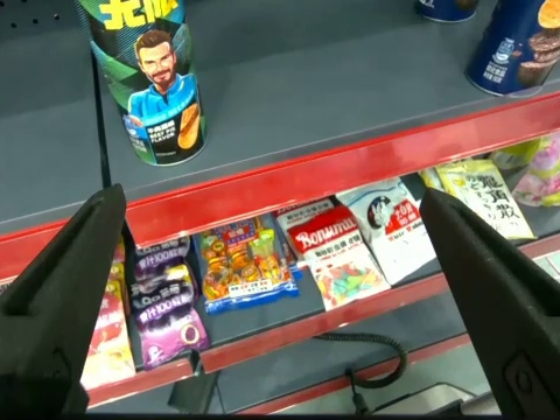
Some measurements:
depth at the surface at (477, 151) = 36 cm
green can (x, y) = (148, 81)
lens-to-surface at (28, 345) distance = 7 cm
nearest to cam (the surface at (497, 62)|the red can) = No red can visible
the red shelf lip seen at (259, 191) camera depth = 31 cm
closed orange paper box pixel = No closed orange paper box in view
